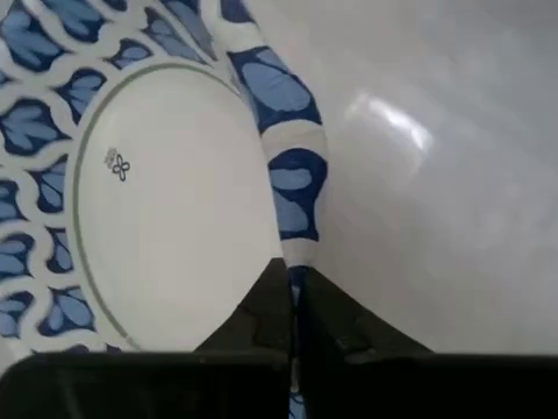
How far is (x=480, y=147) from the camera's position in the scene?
19.6 centimetres

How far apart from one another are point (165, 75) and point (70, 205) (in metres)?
0.08

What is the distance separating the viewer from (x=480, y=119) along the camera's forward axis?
19.6 centimetres

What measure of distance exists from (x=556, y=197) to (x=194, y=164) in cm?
17.1

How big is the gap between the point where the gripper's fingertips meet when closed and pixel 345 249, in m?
0.11

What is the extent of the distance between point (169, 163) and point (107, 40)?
59mm

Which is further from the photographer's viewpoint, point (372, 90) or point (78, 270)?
point (372, 90)

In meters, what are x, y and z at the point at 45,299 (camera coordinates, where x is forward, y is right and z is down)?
(0.163, -0.107, 0.041)

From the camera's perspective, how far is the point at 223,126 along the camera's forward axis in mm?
147

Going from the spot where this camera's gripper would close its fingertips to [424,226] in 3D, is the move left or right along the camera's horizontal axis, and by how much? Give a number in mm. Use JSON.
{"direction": "right", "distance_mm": 74}

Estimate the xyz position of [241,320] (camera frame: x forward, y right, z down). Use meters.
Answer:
(0.068, -0.007, 0.020)

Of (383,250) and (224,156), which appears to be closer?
(224,156)

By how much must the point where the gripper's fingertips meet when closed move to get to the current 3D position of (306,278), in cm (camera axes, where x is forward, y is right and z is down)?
(-1.9, 0.3, -0.2)

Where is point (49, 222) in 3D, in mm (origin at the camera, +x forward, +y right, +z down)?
(169, -109, 6)

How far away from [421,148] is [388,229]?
46mm

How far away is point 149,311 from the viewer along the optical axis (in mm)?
162

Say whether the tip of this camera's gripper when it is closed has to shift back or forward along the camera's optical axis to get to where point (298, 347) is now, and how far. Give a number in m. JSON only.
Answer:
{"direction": "back", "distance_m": 0.023}

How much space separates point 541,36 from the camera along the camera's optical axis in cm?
18.9

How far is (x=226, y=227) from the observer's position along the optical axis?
0.15m

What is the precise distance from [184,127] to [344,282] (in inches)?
4.86

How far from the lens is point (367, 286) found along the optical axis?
8.30 inches

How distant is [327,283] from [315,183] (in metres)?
0.03

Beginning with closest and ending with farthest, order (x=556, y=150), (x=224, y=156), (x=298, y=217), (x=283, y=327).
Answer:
1. (x=283, y=327)
2. (x=298, y=217)
3. (x=224, y=156)
4. (x=556, y=150)

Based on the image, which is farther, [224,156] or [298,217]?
[224,156]

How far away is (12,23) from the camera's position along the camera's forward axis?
0.495ft

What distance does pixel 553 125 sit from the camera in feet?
0.62

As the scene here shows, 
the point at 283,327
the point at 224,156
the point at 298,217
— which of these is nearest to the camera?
the point at 283,327
